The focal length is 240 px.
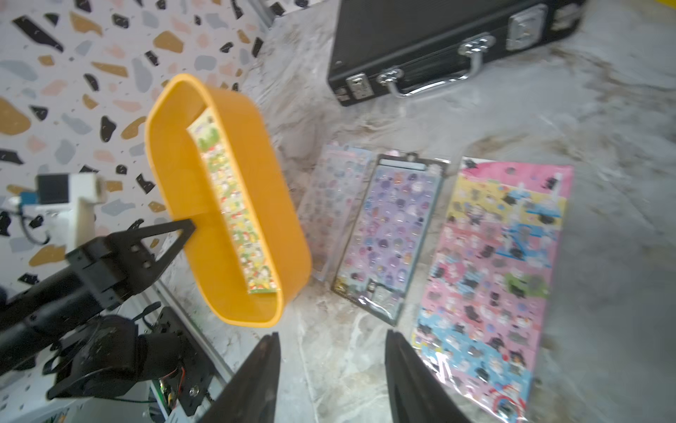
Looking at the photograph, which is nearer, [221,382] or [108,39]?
[221,382]

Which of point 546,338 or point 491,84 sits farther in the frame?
point 491,84

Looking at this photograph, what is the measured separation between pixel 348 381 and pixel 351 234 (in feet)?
0.529

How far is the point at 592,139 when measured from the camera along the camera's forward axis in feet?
0.738

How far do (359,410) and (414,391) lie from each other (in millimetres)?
241

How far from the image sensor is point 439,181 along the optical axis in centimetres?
28.6

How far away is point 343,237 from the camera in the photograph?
330mm

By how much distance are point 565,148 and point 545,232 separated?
3.29 inches

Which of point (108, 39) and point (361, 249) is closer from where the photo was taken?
point (361, 249)

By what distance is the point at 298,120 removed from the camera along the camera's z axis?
475 mm

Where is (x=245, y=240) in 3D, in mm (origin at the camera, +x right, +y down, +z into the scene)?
(-116, 37, 313)

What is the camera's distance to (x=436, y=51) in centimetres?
29.4

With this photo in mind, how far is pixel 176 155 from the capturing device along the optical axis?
0.302 m

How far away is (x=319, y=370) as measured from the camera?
11.34 inches

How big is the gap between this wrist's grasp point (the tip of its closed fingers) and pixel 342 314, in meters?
0.213

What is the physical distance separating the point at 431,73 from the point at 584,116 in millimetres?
168

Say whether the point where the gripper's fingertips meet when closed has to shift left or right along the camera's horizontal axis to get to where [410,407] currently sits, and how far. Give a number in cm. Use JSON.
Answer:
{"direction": "right", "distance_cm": 2.2}

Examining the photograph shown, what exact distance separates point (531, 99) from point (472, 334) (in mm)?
246

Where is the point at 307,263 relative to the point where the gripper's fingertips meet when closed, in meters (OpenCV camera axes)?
(-0.028, 0.002, 0.163)

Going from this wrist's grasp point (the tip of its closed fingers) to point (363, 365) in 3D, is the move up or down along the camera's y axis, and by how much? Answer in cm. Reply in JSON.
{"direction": "down", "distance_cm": 11.0}

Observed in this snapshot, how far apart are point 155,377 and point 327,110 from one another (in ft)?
1.648

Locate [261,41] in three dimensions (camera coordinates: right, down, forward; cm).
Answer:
(-21.5, -47.7, 71.4)

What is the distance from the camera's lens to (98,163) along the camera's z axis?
1.730 ft

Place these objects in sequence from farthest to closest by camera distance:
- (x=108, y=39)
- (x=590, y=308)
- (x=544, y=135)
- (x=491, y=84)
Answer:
(x=108, y=39)
(x=491, y=84)
(x=544, y=135)
(x=590, y=308)

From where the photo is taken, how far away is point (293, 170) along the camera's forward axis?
432mm

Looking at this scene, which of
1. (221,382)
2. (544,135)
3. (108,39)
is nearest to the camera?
(544,135)

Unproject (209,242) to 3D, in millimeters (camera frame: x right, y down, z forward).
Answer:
(-166, 39, 318)
